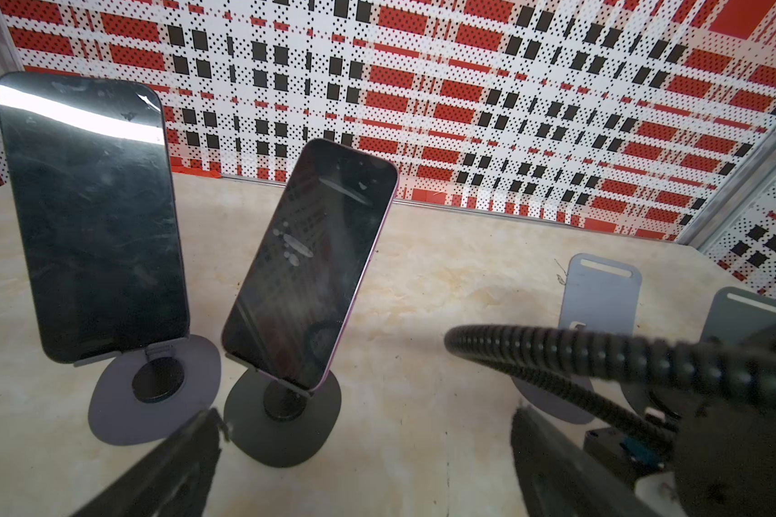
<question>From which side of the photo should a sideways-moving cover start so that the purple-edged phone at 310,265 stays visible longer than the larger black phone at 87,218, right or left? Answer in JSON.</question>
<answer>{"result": "left"}</answer>
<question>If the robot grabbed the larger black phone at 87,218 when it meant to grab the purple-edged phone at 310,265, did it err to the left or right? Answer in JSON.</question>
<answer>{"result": "left"}</answer>
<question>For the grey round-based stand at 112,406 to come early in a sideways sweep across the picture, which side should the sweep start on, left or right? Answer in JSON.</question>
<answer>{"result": "left"}</answer>
